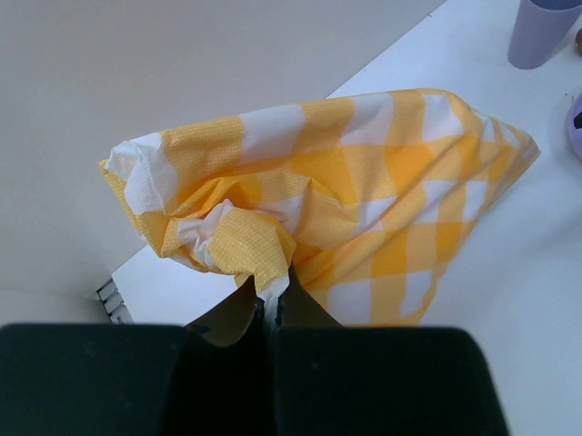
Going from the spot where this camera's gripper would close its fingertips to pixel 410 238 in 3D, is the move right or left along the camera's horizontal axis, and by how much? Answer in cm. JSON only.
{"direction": "right", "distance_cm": 6.4}

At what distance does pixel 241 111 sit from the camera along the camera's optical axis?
0.565 meters

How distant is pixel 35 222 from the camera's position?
1.581 ft

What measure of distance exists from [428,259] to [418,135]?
0.203 feet

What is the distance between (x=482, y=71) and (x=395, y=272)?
596mm

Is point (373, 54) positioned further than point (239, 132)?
Yes

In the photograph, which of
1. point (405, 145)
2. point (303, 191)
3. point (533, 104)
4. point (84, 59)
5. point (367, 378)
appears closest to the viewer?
point (367, 378)

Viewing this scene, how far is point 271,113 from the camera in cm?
12.4

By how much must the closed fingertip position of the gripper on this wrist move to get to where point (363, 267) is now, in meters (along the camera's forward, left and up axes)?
(0.014, -0.039, -0.004)

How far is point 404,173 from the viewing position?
15.9 centimetres

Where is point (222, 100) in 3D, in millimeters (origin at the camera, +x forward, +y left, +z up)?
(525, 101, 178)

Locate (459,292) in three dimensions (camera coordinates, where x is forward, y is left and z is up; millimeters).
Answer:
(512, -243, -103)

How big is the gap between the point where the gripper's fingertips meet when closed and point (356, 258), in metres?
0.035

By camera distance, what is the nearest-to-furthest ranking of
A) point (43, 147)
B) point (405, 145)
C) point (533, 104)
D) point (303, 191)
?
point (303, 191), point (405, 145), point (43, 147), point (533, 104)

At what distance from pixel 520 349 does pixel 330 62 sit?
522 mm

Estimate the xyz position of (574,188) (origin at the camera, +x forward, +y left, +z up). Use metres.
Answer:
(0.517, -0.414, 0.048)

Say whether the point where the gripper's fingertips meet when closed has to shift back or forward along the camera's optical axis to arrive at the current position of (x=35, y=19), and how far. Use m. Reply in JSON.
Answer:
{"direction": "forward", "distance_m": 0.168}

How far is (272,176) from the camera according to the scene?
0.134 meters

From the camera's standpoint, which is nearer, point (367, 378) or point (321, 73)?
point (367, 378)

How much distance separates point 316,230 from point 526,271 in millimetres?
480

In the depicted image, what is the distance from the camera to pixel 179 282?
63.6 cm

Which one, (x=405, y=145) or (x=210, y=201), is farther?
(x=405, y=145)

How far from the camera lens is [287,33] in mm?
505

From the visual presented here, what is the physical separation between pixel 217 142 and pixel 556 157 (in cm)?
60.2

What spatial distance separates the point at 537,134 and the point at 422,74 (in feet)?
0.713

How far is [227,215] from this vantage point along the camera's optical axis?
122 millimetres

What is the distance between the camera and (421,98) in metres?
0.157
